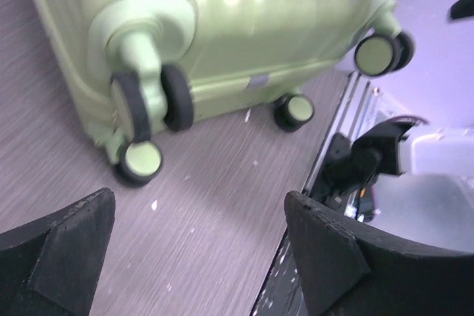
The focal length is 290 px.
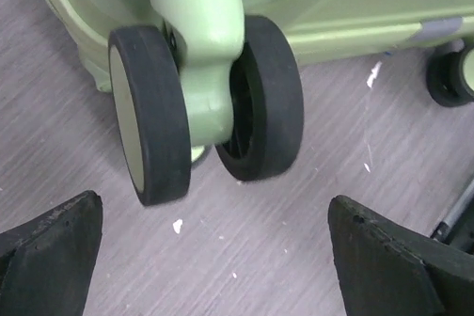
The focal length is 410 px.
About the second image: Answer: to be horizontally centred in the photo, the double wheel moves left.
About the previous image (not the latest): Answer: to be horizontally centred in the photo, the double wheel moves left.
